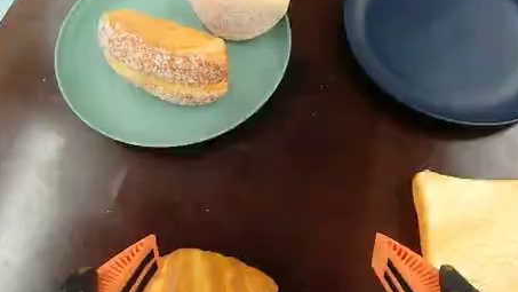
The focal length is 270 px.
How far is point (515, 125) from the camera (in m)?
0.29
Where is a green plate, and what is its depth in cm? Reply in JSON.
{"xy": [109, 103], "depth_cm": 28.3}
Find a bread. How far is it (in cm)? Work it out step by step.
Location: (175, 61)
Opposite edges: (98, 39), (227, 79)
Size in pixels = √((227 - 98)² + (79 - 39)²) = 135 px
Actual size ≈ 12.5 cm
Distance from the camera = focal length × actual size / size in pixels = 270 × 12.5 / 135 = 25.0 cm
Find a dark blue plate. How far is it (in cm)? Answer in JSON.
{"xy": [452, 31], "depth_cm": 31.4}
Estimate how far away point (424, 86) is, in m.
0.29
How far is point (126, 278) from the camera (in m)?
0.14
